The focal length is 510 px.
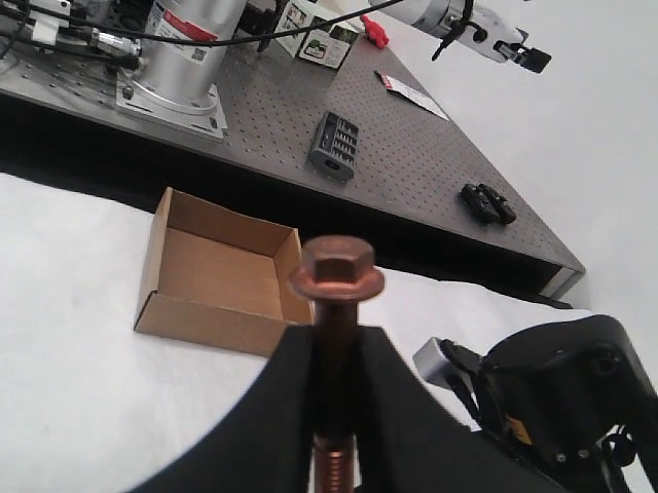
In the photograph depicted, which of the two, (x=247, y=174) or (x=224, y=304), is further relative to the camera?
(x=247, y=174)

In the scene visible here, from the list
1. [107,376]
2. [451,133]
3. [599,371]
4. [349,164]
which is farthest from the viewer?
[451,133]

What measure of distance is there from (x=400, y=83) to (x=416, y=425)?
4.622ft

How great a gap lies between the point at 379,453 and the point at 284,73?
95.1 cm

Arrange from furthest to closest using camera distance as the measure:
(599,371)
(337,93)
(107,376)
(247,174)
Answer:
(337,93) > (247,174) > (107,376) > (599,371)

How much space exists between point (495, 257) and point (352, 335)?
2.667 feet

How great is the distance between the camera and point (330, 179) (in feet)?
2.35

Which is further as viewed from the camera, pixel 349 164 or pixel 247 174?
pixel 349 164

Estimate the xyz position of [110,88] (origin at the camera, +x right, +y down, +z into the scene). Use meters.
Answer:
(-0.256, -0.159, 0.596)

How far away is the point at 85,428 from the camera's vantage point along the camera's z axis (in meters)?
0.35

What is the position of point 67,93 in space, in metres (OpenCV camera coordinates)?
(-0.278, -0.139, 0.543)

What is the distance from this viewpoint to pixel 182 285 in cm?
49.1

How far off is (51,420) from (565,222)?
0.99m

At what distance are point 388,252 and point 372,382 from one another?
701 mm

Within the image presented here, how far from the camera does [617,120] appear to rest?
3.239 feet

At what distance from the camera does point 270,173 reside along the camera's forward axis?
0.64 meters

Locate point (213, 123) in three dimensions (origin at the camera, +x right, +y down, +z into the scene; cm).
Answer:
(-14.7, -12.8, 64.2)

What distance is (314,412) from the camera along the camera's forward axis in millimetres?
107

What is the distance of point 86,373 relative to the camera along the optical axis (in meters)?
0.38

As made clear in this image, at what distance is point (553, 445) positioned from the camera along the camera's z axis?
0.29m

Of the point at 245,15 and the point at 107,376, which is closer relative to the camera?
the point at 107,376

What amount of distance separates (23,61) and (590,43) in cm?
103.5

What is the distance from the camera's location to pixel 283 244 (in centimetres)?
58.3
